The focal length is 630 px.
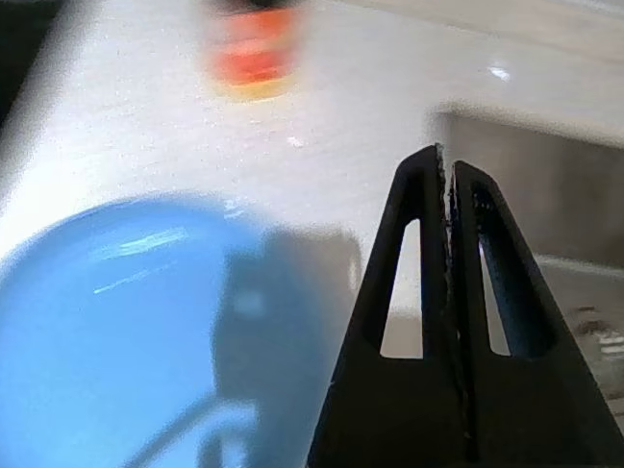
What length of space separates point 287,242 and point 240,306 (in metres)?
0.057

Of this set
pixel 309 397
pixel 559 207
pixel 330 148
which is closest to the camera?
pixel 309 397

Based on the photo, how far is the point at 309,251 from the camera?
424mm

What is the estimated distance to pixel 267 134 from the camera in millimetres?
463

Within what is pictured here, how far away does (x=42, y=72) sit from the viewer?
0.456m

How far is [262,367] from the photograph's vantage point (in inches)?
14.89

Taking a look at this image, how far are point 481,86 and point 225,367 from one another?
314mm

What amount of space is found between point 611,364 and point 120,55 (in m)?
0.566

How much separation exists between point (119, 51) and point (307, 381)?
0.282m

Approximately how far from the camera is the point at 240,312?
1.283 ft

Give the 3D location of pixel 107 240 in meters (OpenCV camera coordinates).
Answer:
(-0.123, 0.003, 0.395)

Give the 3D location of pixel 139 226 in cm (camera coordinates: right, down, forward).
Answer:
(-10.5, -0.5, 39.9)

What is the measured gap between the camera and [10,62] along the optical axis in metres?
0.454

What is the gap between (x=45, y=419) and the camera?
1.157 ft

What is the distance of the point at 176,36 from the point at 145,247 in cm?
18.4

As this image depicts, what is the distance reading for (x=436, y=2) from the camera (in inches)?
20.76

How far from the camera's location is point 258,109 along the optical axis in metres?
0.471

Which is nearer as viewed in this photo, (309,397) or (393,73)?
(309,397)

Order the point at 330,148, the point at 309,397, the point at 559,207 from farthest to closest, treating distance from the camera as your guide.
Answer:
the point at 559,207
the point at 330,148
the point at 309,397

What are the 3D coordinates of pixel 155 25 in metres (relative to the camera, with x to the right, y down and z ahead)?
(-0.120, -0.162, 0.491)

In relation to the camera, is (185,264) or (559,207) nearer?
(185,264)

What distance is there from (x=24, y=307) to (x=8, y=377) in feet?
0.124

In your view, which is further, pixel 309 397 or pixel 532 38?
pixel 532 38
